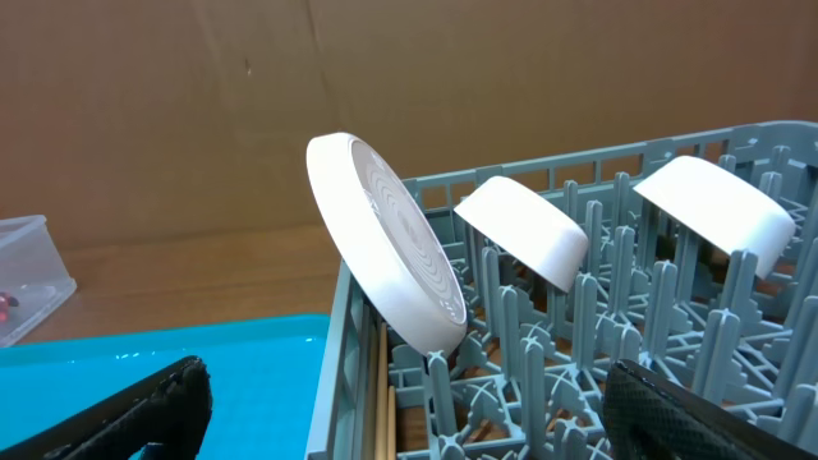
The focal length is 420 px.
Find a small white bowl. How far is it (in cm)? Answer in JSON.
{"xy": [504, 210], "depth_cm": 31.5}
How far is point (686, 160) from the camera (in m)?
0.34
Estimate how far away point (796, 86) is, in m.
0.52
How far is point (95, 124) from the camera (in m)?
0.60
